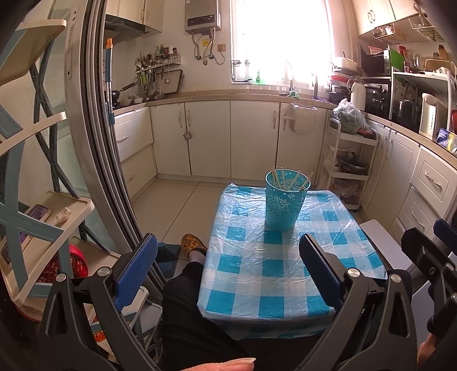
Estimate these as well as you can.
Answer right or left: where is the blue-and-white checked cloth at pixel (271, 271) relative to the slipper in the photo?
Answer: right
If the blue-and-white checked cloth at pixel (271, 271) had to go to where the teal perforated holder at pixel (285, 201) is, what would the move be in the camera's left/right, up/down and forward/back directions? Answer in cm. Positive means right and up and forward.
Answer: (4.4, 17.6, 5.4)
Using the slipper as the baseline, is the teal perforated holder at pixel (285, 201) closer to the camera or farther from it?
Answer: closer
